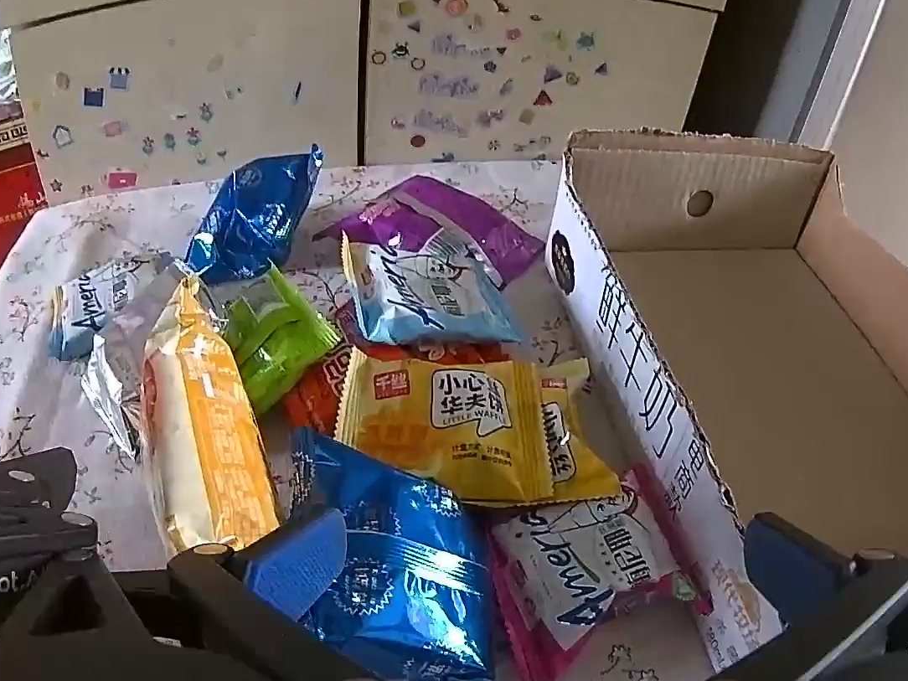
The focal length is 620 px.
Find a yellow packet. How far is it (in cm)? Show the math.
Position in the image: (463, 425)
Opposite edges: (337, 419), (544, 436)
Span in the image = √((544 − 337)² + (436 − 419)²) = 208 px
Physical span ≈ 8.2 cm
Depth = focal length × physical span / span in the image = 620 × 8.2 / 208 = 24.4 cm
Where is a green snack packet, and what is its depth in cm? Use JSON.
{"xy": [277, 335], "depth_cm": 25.3}
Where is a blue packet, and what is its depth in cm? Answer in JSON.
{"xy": [250, 225], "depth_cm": 30.2}
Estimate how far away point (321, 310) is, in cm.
32.5
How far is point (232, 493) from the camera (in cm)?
17.0
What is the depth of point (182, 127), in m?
0.365
